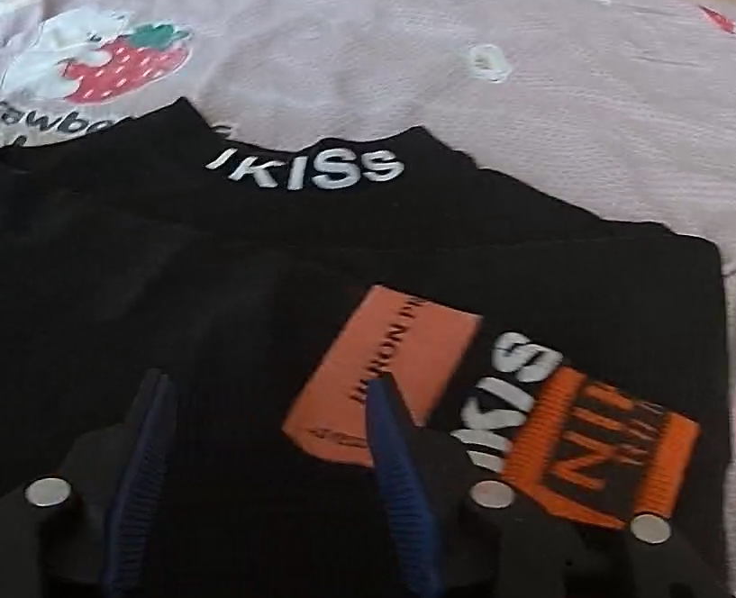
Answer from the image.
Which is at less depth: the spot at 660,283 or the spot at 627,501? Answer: the spot at 627,501
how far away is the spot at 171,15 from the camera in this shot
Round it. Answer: 39 centimetres
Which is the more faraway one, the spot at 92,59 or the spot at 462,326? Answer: the spot at 92,59
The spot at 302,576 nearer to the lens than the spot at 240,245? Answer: yes
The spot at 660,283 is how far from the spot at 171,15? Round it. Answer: 41 centimetres
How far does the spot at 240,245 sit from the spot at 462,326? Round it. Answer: 9 centimetres
